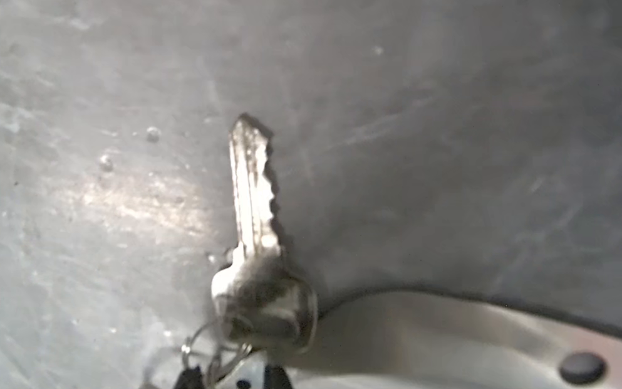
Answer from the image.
(1) How far is the surface at (436,367) from me, looking through this camera, in inches? Number only.
Solution: 4.3
(2) The surface at (609,281): more than 2 inches from the lens or not?
Solution: yes
(3) Need depth of the surface at (15,90) from the camera. I need it in inches. Number only.
Solution: 3.3
(4) Does the surface at (27,367) appear closer to the camera than the surface at (304,17) in this picture?
Solution: no
(5) Depth reading at the surface at (505,228), in inches? Number only.
Solution: 3.8
(6) I want to know how far the surface at (75,141) is from the camera. I need it in inches. Number only.
Solution: 3.5
(7) If I drew a straight line from the surface at (15,90) to the surface at (436,367), how long would it be, in inches? Number only.
Solution: 4.5
(8) I'd like to know the distance between the surface at (505,228) and the surface at (75,141). I need it in inches. Number only.
Solution: 3.7
